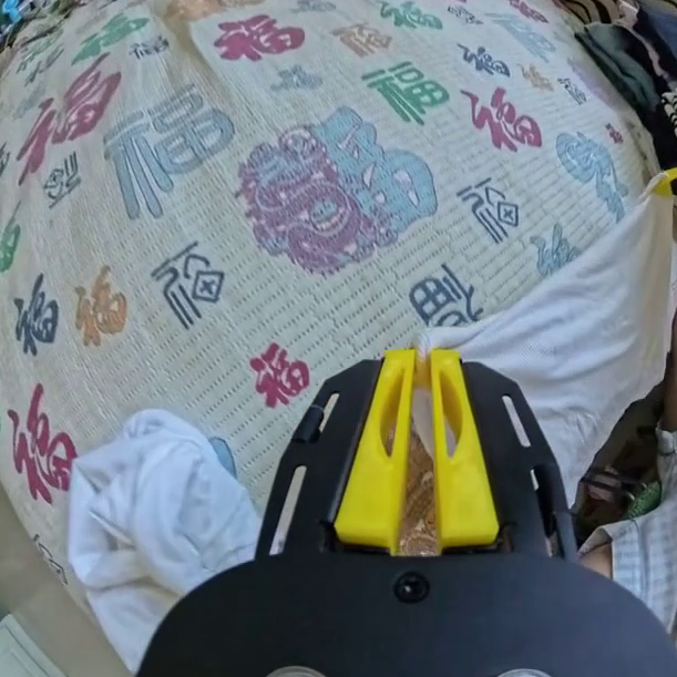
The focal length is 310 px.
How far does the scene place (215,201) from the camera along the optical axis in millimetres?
397

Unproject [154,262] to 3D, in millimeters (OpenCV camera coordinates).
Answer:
(-249, -98, 380)

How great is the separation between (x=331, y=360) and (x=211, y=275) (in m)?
0.188

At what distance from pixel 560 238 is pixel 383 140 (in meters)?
0.341

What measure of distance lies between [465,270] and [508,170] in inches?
8.81

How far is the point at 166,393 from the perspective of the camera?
367mm

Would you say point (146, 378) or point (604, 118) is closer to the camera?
point (146, 378)

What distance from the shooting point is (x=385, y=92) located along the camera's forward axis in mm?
437

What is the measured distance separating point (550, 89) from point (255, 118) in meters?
0.675

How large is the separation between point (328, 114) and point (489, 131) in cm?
28.6

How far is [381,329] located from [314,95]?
1.327ft

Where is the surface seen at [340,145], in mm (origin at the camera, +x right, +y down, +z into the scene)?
(-11, -286, 418)

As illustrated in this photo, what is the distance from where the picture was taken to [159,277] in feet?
1.242

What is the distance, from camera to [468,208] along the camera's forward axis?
0.417 metres

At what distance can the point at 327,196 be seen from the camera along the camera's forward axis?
15.98 inches

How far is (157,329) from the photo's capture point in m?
0.374

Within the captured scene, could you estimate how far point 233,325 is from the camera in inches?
14.93

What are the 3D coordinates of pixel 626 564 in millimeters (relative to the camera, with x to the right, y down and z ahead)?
(483, 423, 295)

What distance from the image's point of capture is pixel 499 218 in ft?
1.371

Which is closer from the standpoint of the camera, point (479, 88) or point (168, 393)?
point (168, 393)

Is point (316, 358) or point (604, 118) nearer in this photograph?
point (316, 358)
